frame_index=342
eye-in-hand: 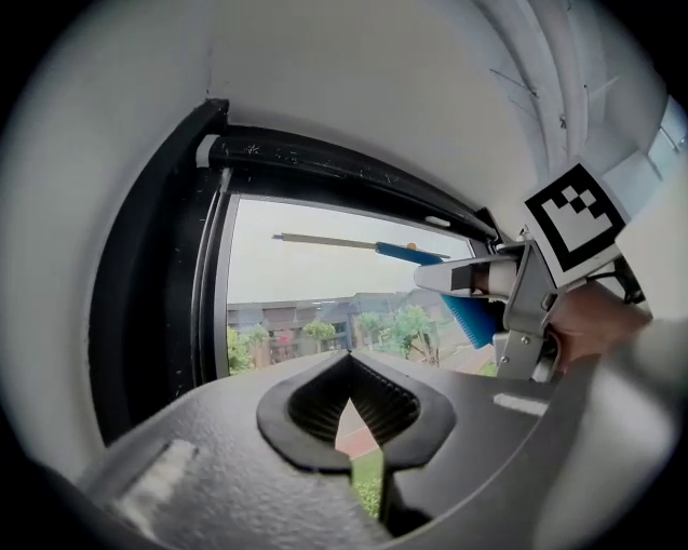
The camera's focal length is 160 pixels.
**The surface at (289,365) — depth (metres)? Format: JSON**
{"answer_m": 0.083}

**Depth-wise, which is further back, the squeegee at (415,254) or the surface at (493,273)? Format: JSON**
{"answer": "squeegee at (415,254)"}

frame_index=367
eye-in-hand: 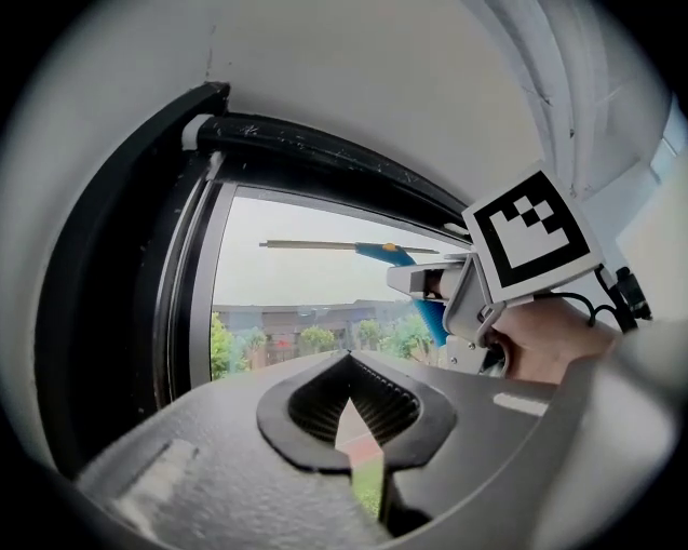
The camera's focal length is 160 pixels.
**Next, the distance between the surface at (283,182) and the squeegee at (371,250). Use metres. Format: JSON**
{"answer_m": 0.136}

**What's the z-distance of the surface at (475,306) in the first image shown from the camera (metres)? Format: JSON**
{"answer_m": 0.125}

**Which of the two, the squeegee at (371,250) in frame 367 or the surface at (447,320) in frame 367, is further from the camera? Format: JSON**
{"answer": "squeegee at (371,250) in frame 367"}

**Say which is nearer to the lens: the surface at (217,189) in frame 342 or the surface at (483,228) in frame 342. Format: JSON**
{"answer": "surface at (217,189) in frame 342"}

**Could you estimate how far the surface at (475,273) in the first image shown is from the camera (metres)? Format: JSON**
{"answer_m": 0.110}

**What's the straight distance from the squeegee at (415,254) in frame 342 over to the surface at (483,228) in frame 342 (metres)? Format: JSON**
{"answer_m": 0.421}

